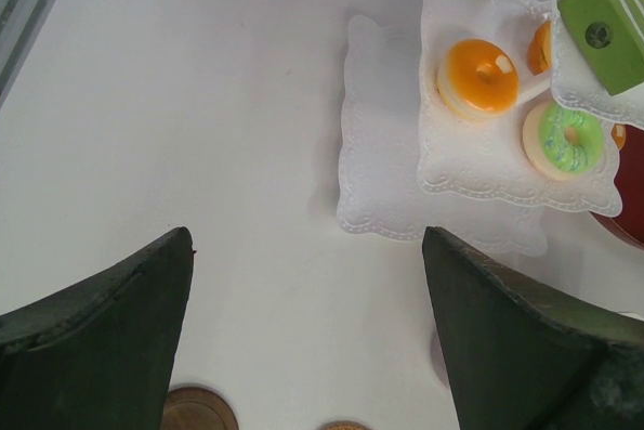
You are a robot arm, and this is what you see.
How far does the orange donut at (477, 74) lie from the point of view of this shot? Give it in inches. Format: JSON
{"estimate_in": 14.4}

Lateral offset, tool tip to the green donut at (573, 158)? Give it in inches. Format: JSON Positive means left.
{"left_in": -8.4}

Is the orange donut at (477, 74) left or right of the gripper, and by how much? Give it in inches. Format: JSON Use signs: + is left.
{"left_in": -5.2}

